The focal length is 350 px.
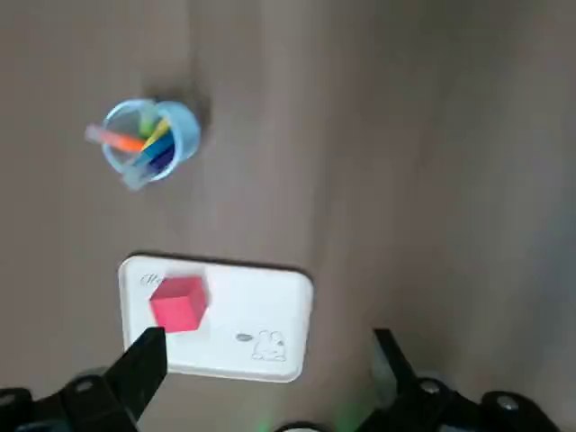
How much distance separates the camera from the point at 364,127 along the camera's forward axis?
0.474 metres

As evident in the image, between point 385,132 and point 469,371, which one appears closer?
point 385,132

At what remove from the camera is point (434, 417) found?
83mm

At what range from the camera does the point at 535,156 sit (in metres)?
0.482

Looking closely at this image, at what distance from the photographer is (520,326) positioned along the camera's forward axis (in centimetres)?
57.6

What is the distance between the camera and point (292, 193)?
508mm

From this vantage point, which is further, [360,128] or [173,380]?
[173,380]

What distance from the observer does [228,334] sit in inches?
23.46

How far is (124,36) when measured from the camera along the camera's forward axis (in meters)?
0.443

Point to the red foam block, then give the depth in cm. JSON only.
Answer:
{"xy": [177, 303], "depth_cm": 50.4}

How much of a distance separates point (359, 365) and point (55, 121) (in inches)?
24.01

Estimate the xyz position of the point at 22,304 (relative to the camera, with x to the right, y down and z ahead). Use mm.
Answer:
(-449, 141, 583)

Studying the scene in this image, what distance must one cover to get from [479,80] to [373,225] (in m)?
0.236

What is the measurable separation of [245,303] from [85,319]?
277mm

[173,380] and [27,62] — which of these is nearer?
[27,62]

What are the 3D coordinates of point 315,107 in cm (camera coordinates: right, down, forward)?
(3.5, -15.2, 46.7)

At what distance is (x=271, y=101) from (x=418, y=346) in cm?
46.5

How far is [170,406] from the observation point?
0.654m
